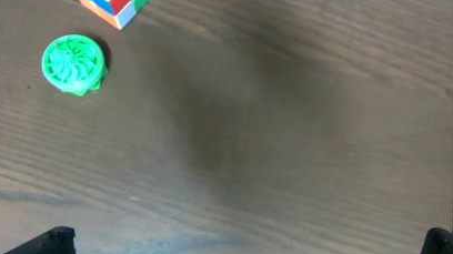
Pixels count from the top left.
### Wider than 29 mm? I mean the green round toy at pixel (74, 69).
Yes

